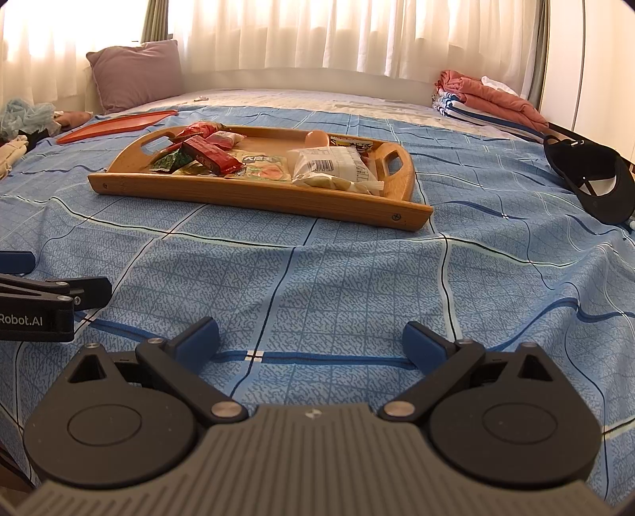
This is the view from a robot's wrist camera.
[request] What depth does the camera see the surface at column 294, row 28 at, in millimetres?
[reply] around 1321 mm
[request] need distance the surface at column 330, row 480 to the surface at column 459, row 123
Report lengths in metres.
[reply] around 1.323 m
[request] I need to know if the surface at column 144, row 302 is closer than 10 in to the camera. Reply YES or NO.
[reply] YES
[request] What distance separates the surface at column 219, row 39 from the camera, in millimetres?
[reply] around 1380 mm
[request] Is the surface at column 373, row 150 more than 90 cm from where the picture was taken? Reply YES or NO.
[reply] NO
